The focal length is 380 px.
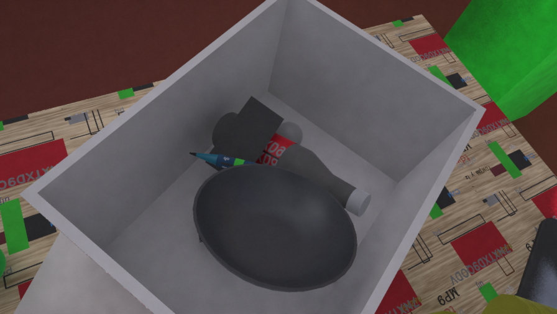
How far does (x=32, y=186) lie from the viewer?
1.081 feet

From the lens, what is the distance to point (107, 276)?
0.508m

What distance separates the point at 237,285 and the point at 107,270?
0.815ft

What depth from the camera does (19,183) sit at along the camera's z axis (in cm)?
54.7

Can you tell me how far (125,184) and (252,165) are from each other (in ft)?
0.508

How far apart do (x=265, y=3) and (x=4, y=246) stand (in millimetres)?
468

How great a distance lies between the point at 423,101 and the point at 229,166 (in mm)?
265

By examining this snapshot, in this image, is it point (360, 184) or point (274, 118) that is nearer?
point (274, 118)

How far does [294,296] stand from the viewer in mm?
533

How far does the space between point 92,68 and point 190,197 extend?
4.215 ft

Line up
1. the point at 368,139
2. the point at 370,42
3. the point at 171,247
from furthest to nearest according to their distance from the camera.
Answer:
the point at 368,139
the point at 171,247
the point at 370,42

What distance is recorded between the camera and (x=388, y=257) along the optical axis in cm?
36.5

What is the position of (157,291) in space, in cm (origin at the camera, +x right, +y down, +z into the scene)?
(-16.1, 17.8, 50.7)

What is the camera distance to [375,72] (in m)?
0.514

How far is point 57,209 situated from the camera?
369 millimetres

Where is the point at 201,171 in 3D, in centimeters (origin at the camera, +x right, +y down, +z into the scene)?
(-12.1, 2.2, 59.9)

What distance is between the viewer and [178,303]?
19.86 inches

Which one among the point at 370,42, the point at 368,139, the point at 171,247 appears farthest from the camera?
the point at 368,139

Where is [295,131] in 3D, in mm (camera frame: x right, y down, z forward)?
(27, -41, 608)

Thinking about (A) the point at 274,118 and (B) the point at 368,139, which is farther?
(B) the point at 368,139

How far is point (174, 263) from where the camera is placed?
527 millimetres

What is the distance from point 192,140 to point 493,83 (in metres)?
1.242
